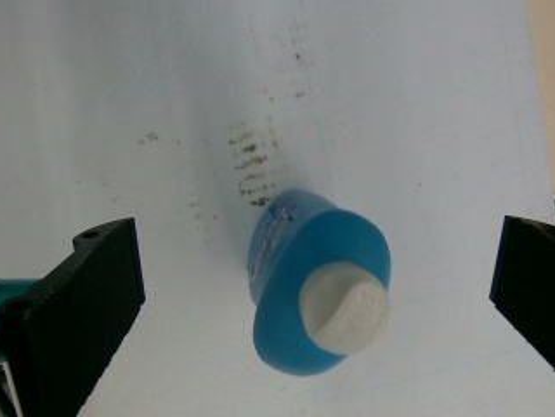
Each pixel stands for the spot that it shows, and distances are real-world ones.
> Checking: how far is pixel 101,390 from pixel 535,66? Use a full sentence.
The distance from pixel 101,390 to pixel 535,66 is 474 millimeters.
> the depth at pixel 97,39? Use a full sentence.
The camera is separated from pixel 97,39 by 298 millimeters.
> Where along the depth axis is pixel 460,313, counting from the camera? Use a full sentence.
The distance from the camera to pixel 460,313 is 347 millimeters.
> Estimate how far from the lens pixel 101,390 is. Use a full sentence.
The distance between the camera and pixel 101,390 comes out to 322 millimeters.
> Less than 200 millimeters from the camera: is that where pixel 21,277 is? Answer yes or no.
no
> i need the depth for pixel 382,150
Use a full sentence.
From the lens, pixel 382,150 is about 327 millimeters away.
